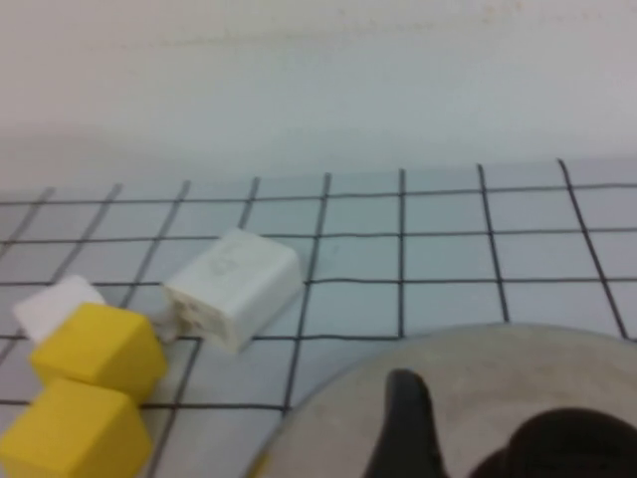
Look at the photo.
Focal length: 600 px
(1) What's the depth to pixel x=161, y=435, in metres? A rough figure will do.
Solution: 0.26 m
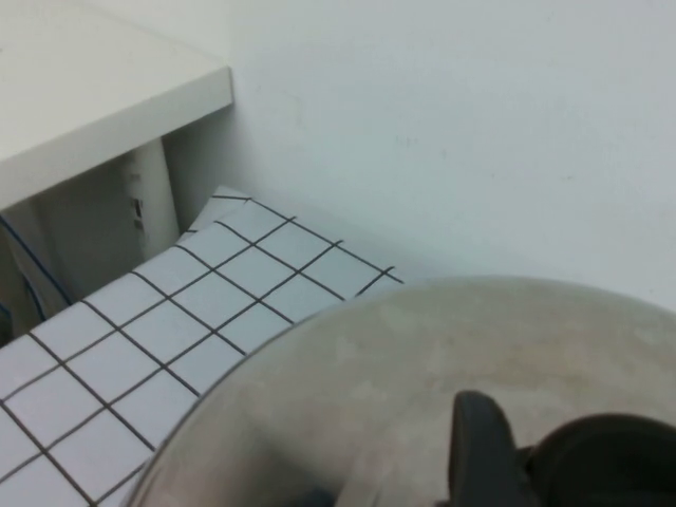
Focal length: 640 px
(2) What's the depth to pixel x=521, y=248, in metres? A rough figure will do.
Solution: 0.45 m
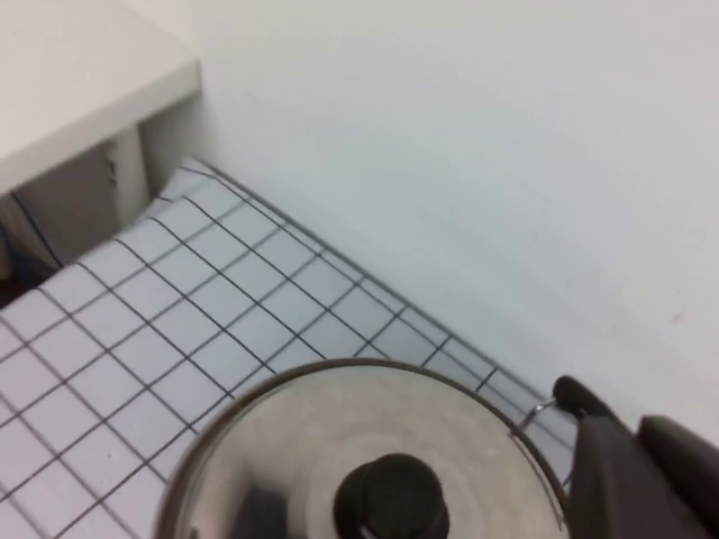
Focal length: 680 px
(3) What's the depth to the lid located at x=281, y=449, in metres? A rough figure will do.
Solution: 0.36 m
